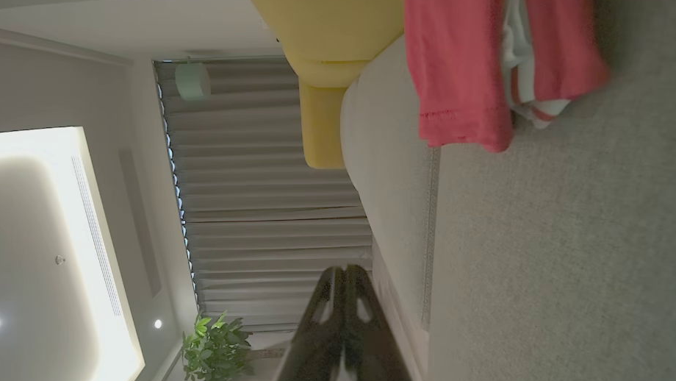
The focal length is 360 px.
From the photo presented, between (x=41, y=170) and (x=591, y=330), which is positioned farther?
(x=41, y=170)

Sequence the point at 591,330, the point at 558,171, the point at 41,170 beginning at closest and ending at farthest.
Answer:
1. the point at 591,330
2. the point at 558,171
3. the point at 41,170

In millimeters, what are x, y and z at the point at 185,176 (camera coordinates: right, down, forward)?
(-1547, -138, 3750)

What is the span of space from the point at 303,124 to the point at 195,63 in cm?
104.3

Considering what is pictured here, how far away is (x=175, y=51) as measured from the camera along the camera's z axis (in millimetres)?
3103

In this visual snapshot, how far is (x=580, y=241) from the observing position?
157 millimetres

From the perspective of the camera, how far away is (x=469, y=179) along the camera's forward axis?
28.4 centimetres

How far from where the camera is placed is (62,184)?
2720 mm

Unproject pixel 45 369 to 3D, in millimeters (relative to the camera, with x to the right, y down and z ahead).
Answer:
(-2071, 1246, 2345)

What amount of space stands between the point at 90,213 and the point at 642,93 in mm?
3453

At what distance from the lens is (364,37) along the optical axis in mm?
1015

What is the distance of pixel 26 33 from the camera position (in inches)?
85.59

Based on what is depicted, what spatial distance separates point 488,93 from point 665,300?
105 mm

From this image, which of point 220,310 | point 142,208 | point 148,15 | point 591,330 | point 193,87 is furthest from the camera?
point 220,310

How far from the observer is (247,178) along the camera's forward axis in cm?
376.9

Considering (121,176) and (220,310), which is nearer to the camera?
(121,176)

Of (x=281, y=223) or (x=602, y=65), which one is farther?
(x=281, y=223)

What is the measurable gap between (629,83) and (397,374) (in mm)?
144

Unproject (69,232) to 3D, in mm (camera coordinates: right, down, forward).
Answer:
(-2084, 318, 2772)

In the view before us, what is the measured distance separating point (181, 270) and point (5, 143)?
2.099 m

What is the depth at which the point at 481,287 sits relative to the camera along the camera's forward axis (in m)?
0.248

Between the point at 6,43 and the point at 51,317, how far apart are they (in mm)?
1786

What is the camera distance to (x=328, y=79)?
203.9cm
